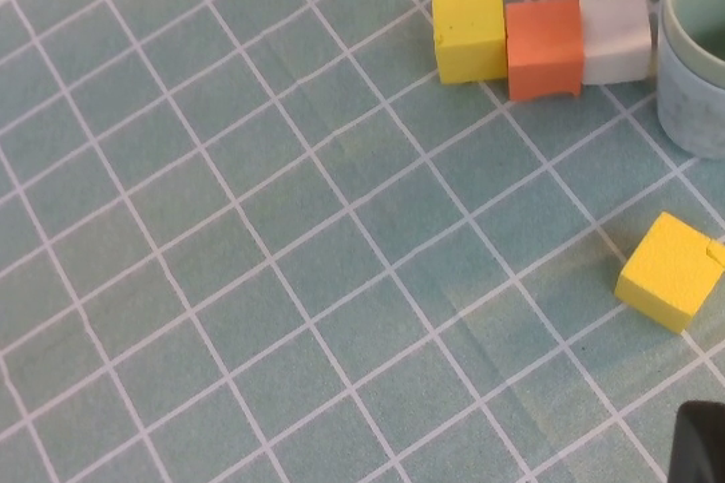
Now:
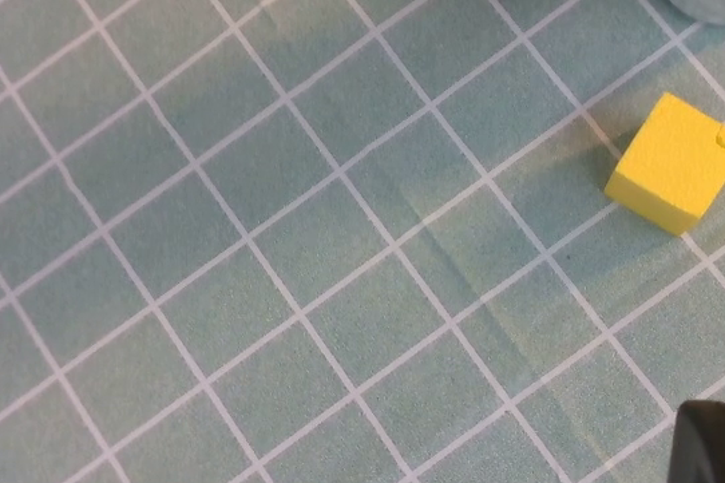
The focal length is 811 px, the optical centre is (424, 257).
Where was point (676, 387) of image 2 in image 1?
hidden
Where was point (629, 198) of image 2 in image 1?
[634, 299]
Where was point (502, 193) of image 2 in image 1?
[527, 292]
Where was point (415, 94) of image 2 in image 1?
[456, 208]
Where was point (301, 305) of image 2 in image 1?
[352, 381]
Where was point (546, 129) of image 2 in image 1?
[566, 240]
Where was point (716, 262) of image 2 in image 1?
[712, 358]
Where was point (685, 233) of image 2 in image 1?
[684, 331]
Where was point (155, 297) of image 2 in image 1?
[230, 370]
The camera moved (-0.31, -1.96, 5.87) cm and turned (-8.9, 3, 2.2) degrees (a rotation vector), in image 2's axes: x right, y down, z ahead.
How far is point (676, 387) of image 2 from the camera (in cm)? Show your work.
Match in image 1: hidden, so can't triangulate
Depth ≈ 31.7 cm
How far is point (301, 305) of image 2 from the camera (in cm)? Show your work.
Match in image 1: (352, 381)
Lens distortion: small
Without the rotation = (352, 381) rotated by (8.9, -3, -2.2) degrees = (312, 258)
Shift in y = 258 - 305 = -47 px
Pixels from centre = 258 - 257 = 1 px
Depth = (focal length * move down - pixels from centre * move ahead) / shift = (811 * (-1.96) - 1 * 5.87) / (-47) = (-1589.56 - 5.87) / (-47) = -1595.43 / (-47) = 33.9 cm
